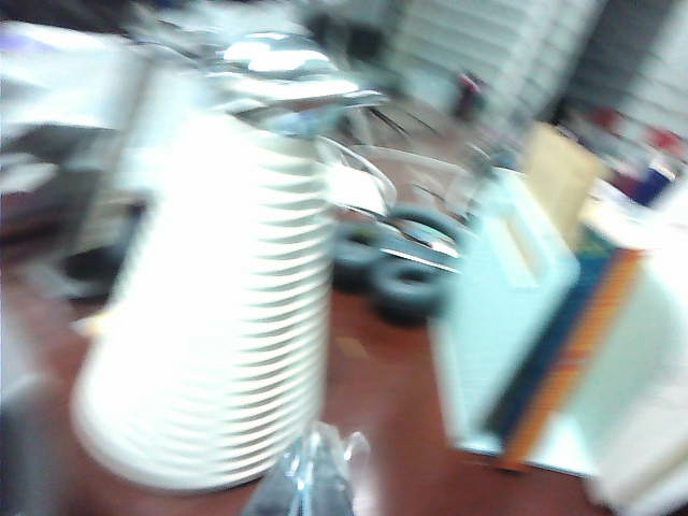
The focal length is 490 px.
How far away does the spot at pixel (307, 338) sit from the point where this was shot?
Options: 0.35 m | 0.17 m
0.35 m

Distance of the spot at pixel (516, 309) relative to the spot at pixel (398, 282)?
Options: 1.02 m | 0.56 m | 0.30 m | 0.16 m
0.16 m

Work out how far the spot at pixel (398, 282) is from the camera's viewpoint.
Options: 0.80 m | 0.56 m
0.56 m

